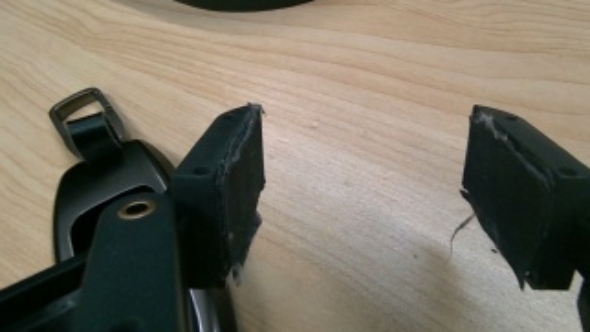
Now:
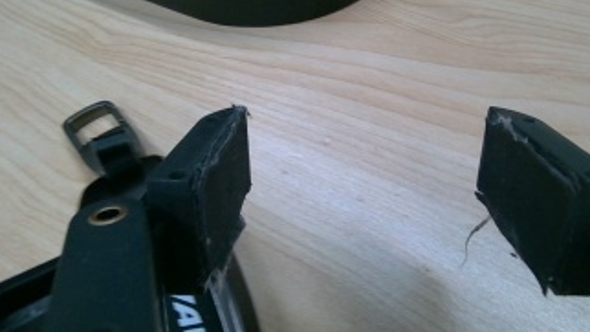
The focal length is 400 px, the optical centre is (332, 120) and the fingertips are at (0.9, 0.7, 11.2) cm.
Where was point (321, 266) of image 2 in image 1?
[305, 252]
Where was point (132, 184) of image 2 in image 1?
[111, 168]
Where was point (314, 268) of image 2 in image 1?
[297, 254]
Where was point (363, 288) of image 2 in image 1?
[348, 275]
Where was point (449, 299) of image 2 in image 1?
[438, 286]
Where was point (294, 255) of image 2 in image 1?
[276, 241]
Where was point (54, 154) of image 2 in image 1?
[40, 142]
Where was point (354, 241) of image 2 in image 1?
[340, 226]
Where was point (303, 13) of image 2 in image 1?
out of view
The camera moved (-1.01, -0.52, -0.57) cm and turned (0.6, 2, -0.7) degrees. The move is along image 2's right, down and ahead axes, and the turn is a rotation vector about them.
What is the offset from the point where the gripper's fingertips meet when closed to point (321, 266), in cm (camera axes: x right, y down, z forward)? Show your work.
Same point in image 1: (305, 252)
Lens distortion: small
With the camera's turn undone = (305, 252) rotated by (-0.6, -2, 0.7) degrees = (289, 257)
Parallax in x = 289 - 321 = -32 px
Pixels from centre = 289 - 332 = -43 px
Depth = (focal length · move right - pixels from centre · move ahead) / parallax = (400 · (-1.01) - (-43) · (-0.57)) / (-32) = (-404 - 24.51) / (-32) = -428.51 / (-32) = 13.4 cm
Right of the camera = (x - centre x) · depth / focal length = (321 - 332) · 13.4 / 400 = -0.4 cm
Down from the camera = (y - centre y) · depth / focal length = (266 - 120) · 13.4 / 400 = 4.9 cm
Offset = (right, down, depth) - fingertips = (-0.4, 4.9, 13.4) - (0.9, 0.7, 11.2) = (-1.3, 4.2, 2.2) cm
Would closing now pinch that exact spot? no
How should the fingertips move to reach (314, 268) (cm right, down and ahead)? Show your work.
Same point in image 1: (297, 254)
Lens distortion: small
With the camera's turn undone = (297, 254) rotated by (-0.6, -2, 0.7) degrees = (281, 259)
Parallax in x = 281 - 314 = -33 px
Pixels from centre = 281 - 332 = -51 px
Depth = (focal length · move right - pixels from centre · move ahead) / parallax = (400 · (-1.01) - (-51) · (-0.57)) / (-33) = (-404 - 29.07) / (-33) = -433.07 / (-33) = 13.1 cm
Right of the camera = (x - centre x) · depth / focal length = (314 - 332) · 13.1 / 400 = -0.6 cm
Down from the camera = (y - centre y) · depth / focal length = (268 - 120) · 13.1 / 400 = 4.8 cm
Offset = (right, down, depth) - fingertips = (-0.6, 4.8, 13.1) - (0.9, 0.7, 11.2) = (-1.5, 4.1, 1.9) cm
Would closing now pinch that exact spot? no
